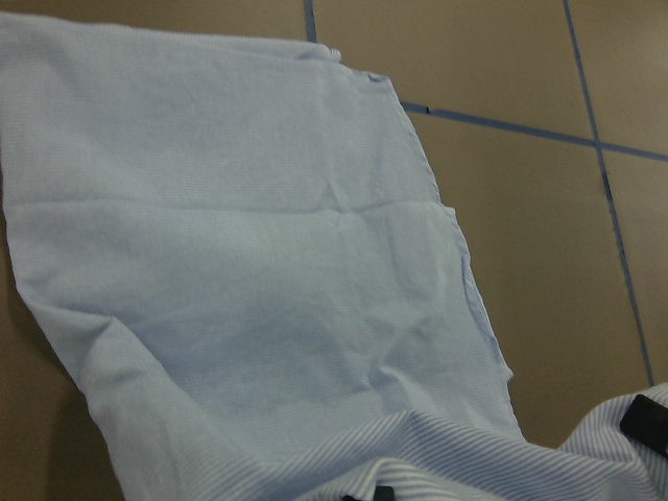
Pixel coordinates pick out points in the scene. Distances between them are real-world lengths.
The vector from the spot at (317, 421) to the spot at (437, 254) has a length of 192 millimetres.
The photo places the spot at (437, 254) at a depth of 462 millimetres.
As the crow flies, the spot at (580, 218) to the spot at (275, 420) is 428 millimetres.
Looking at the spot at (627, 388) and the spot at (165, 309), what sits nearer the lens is the spot at (165, 309).
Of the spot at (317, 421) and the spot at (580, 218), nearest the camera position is the spot at (317, 421).
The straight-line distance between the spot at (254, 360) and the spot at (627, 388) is 426 millimetres.
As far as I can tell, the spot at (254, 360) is 360 millimetres from the camera.
